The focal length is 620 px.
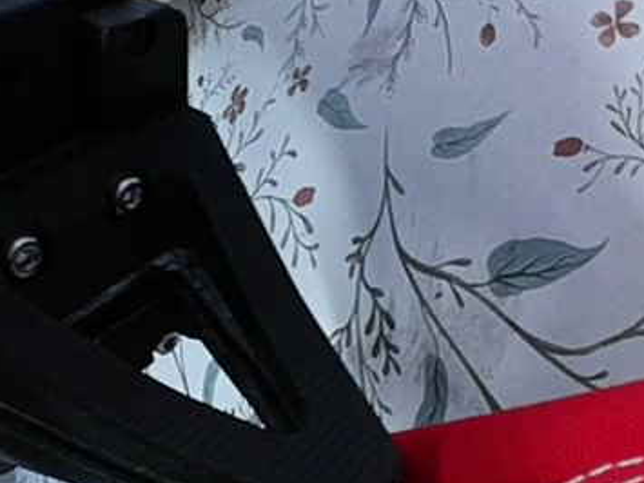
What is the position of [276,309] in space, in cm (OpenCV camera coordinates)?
(-0.7, 1.0, 9.4)

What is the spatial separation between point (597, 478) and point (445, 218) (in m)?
0.10

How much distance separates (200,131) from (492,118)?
87 millimetres

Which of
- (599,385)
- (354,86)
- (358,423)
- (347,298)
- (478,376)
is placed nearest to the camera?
(358,423)

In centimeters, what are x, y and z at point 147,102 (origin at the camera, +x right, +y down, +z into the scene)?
(-3.2, -2.5, 10.9)

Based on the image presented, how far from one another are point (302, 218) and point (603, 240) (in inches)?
4.36

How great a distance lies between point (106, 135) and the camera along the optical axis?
10.4cm

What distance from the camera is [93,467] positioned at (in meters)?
0.09

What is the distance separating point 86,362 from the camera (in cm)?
7.9

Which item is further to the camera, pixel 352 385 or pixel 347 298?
pixel 347 298

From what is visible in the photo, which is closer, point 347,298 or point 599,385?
point 599,385

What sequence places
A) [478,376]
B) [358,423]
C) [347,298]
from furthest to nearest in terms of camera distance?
[347,298], [478,376], [358,423]

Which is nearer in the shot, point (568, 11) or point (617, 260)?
point (617, 260)

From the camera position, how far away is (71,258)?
95mm

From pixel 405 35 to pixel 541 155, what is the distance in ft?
0.25

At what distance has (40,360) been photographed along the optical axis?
0.252ft

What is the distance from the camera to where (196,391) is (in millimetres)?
234

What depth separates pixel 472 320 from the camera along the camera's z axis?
0.492ft

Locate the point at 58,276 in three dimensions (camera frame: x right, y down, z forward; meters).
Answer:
(-0.043, 0.006, 0.094)

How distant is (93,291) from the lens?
101 millimetres

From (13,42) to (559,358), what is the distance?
4.89 inches

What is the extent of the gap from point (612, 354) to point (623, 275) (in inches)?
0.69

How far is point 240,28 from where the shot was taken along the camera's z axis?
0.30 meters
